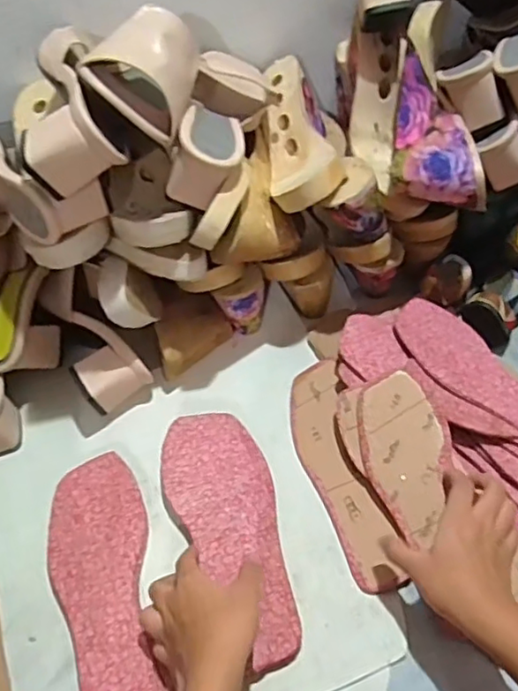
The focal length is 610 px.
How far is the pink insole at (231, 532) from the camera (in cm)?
56.3
